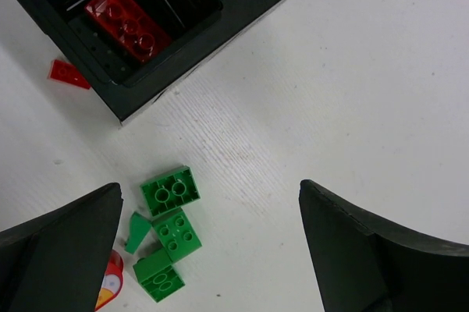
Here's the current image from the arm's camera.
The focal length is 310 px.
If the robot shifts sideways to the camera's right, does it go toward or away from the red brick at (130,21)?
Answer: away from
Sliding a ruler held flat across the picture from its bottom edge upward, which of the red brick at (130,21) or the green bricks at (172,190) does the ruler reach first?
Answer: the green bricks
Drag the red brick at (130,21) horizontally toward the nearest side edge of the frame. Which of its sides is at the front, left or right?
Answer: left
